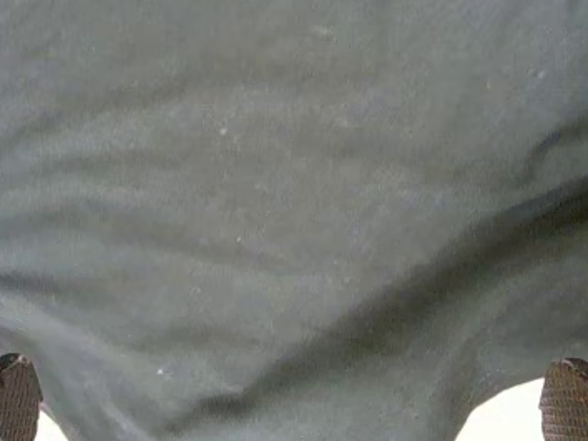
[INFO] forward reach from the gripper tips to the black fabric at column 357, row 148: 19.7 centimeters
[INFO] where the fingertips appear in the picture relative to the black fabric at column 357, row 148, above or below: below
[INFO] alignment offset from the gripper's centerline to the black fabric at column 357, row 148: 3.5 centimeters right and 2.8 centimeters down
